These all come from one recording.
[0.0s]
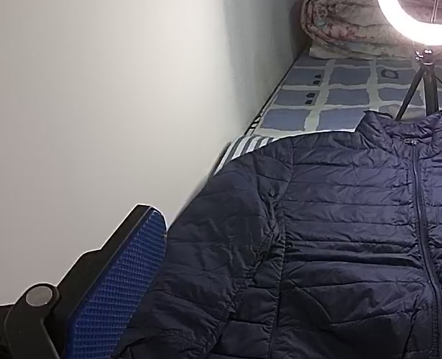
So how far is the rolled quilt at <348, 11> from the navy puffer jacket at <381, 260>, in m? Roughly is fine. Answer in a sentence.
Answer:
They're about 1.04 m apart.
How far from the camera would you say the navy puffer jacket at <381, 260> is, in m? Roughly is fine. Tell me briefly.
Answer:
Looks like 0.51 m.
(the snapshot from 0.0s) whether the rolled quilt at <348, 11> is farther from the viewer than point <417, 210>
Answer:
Yep.
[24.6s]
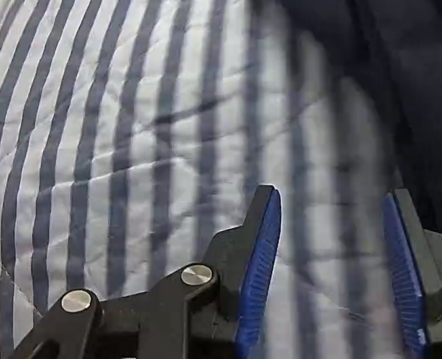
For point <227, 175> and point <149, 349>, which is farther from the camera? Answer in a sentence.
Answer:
That would be point <227, 175>.
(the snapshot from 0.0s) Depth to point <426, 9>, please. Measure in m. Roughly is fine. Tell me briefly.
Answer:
About 0.69 m from the camera.
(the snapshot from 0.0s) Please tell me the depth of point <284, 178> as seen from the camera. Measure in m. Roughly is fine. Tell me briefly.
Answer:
Depth: 0.72 m.
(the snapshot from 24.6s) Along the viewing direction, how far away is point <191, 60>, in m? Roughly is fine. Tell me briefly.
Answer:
Close to 0.22 m.
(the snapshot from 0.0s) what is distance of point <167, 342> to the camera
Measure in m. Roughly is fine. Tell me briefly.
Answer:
Depth: 0.47 m.
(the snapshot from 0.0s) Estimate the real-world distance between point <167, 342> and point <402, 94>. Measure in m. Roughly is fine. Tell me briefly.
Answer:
approx 0.93 m
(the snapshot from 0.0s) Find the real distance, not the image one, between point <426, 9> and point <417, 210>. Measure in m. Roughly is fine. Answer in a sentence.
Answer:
My estimate is 0.43 m.
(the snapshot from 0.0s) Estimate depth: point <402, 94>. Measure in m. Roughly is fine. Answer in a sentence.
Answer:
I'd say 1.04 m.
